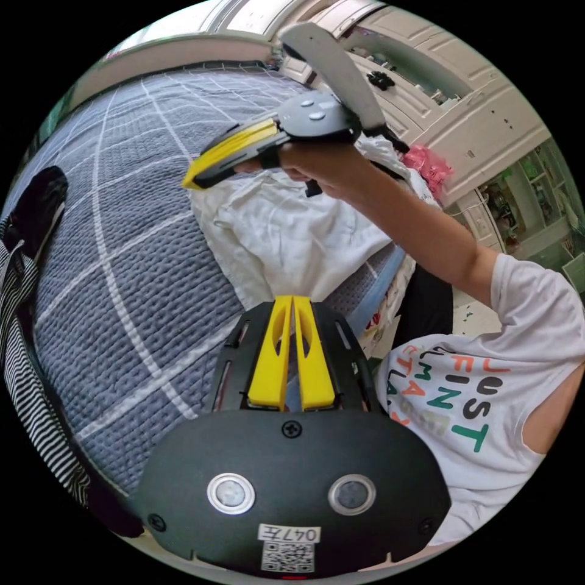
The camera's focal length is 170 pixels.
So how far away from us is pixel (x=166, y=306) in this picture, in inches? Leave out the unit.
5.4
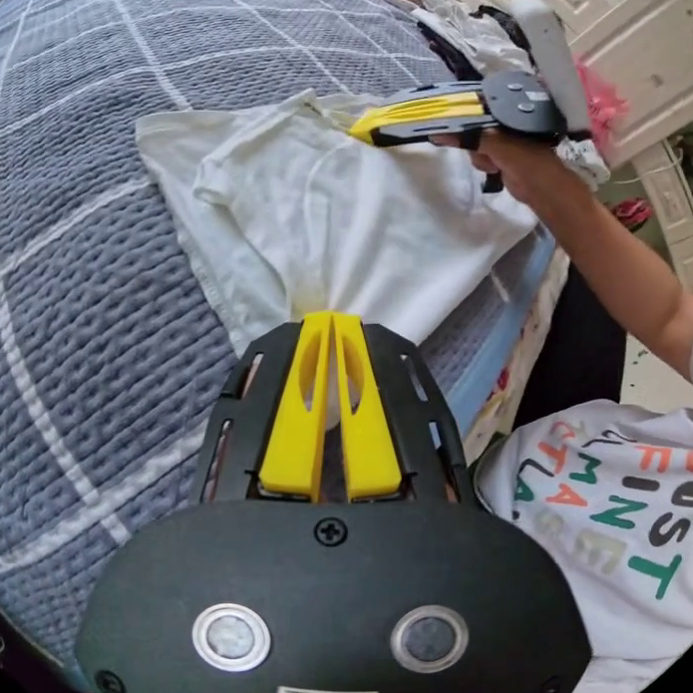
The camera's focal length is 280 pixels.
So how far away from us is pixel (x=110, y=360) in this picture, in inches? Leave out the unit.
4.3
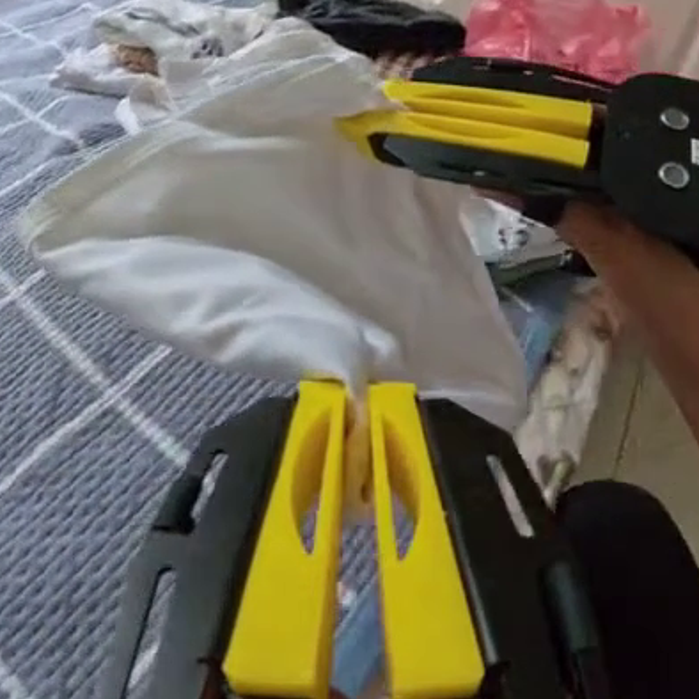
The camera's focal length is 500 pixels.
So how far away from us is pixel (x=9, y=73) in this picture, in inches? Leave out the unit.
24.0
